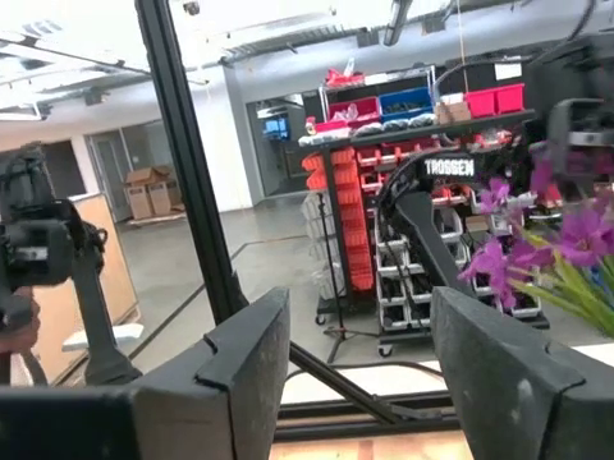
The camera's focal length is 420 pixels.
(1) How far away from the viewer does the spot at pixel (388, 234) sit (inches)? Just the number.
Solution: 87.2
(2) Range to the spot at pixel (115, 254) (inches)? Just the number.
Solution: 131.5
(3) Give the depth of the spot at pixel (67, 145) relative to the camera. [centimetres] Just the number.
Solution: 502.2
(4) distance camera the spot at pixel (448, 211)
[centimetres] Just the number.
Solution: 214.0
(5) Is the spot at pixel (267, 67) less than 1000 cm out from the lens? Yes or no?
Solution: yes
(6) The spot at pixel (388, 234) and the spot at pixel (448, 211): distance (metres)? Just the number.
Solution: 0.334
